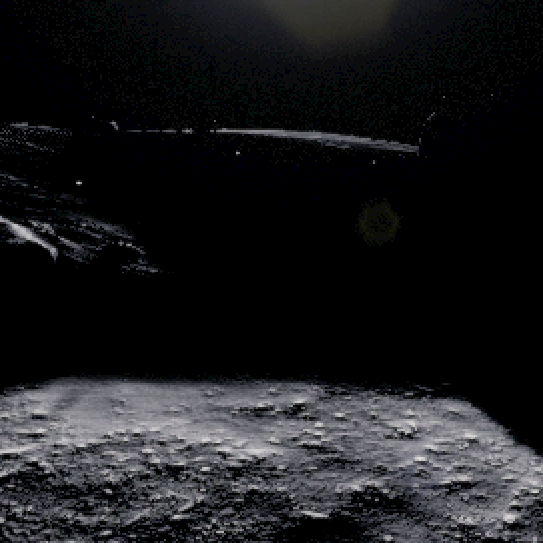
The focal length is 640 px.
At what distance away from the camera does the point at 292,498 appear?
10.7ft

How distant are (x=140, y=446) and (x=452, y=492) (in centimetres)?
179

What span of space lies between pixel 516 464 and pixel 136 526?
2.16 meters

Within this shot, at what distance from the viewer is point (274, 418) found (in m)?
4.24

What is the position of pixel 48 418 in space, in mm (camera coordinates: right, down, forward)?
(-1305, 950, 4173)

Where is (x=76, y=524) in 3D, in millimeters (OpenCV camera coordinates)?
(-867, 1204, 3086)

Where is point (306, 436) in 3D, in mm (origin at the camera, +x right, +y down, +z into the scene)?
(238, 1077, 3965)

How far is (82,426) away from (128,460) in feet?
1.86

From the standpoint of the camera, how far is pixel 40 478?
3.45m

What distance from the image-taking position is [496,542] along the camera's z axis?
2871 mm

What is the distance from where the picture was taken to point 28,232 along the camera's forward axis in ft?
23.2

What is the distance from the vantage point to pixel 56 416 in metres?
4.21

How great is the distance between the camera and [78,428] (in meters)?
4.03

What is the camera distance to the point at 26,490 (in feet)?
11.0

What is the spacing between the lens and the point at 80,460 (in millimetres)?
3618
